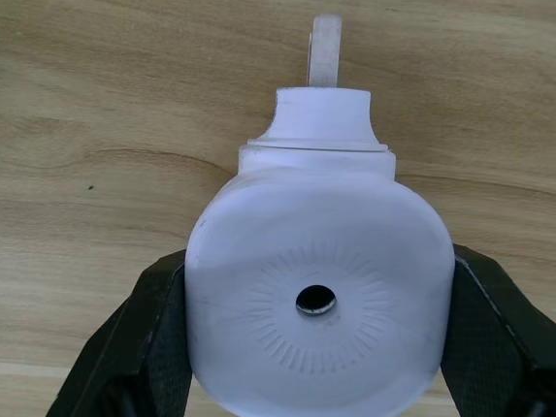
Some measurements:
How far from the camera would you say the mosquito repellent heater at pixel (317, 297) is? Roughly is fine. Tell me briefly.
0.08 m.
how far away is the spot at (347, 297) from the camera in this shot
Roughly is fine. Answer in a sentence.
It's 0.08 m away.
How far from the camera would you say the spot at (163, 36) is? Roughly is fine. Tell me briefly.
Close to 0.10 m.
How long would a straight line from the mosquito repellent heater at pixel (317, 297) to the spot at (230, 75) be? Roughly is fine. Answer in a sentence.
It's about 0.07 m.
